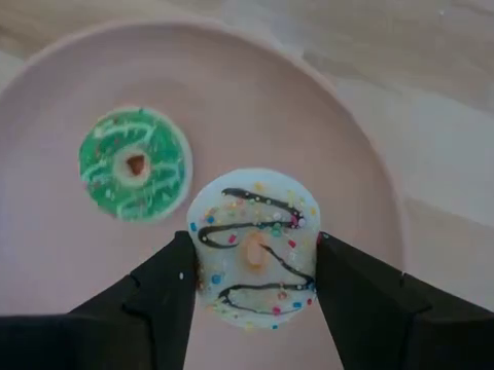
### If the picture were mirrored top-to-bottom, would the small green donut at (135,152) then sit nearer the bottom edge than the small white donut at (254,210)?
yes

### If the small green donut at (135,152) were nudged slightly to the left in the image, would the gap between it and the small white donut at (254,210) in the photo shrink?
no

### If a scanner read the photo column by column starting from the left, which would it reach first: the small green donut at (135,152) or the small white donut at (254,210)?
the small green donut

